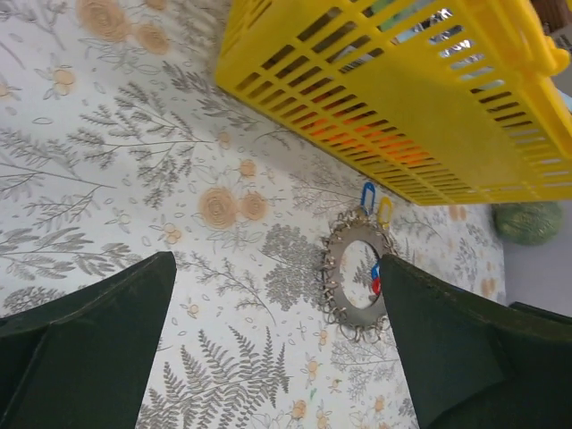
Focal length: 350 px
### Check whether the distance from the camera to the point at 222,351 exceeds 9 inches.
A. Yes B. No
A

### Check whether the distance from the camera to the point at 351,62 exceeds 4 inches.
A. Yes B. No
A

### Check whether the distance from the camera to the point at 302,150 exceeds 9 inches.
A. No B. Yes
B

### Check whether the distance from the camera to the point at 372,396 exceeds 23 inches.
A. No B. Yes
A

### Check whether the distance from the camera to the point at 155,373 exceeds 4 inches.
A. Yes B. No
A

